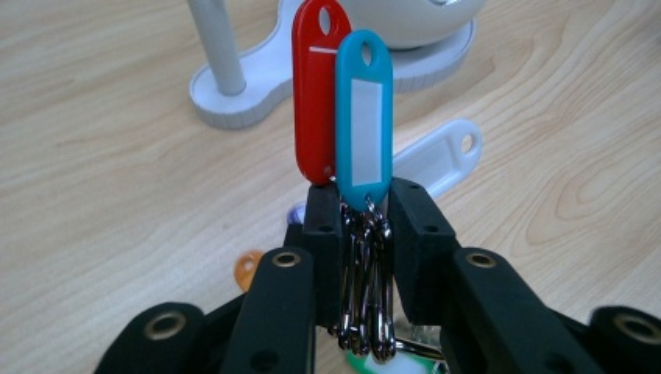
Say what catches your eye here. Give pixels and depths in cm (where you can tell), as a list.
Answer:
- upright post (217,47): 20.5 cm
- orange tag (248,271)
- red tag (315,94): 9.6 cm
- blue tag (364,117): 9.6 cm
- white tag (441,156): 12.5 cm

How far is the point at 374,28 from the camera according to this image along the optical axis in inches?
8.74

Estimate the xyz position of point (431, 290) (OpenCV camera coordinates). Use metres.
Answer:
(0.023, 0.024, 0.077)

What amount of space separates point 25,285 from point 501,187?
28.6 centimetres

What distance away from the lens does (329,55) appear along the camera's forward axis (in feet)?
0.311

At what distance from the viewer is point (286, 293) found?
0.198 ft

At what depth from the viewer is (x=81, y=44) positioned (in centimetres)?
27.4

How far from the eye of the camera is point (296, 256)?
7.1 centimetres

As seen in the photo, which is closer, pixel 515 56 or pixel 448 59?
pixel 448 59

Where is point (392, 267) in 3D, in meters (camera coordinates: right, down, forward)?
(0.017, 0.022, 0.091)

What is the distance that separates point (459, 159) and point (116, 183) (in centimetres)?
20.4

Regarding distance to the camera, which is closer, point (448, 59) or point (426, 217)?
point (426, 217)

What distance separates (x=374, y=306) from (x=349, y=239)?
0.019m

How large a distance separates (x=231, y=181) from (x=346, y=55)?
148 mm

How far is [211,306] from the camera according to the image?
18.0 cm

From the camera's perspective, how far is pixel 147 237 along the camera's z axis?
0.646 ft

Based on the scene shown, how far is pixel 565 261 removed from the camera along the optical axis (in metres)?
0.202
